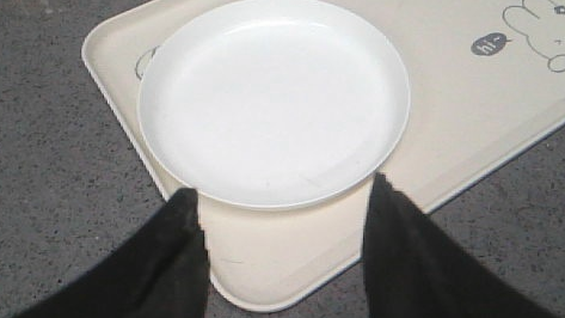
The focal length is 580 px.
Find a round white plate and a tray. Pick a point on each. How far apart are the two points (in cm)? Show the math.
Round white plate: pixel (274, 101), depth: about 41.0 cm
Tray: pixel (510, 35), depth: about 44.5 cm
Difference in the image plane: about 18.5 cm
Depth difference = 44.5 - 41.0 = 3.5 cm
Straight-line distance = sqrt(difference in the image plane^2 + depth difference^2) = sqrt(18.5^2 + 3.5^2) = 18.8 cm
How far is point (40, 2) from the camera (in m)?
0.49
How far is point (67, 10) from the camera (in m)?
0.49
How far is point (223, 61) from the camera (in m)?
0.44
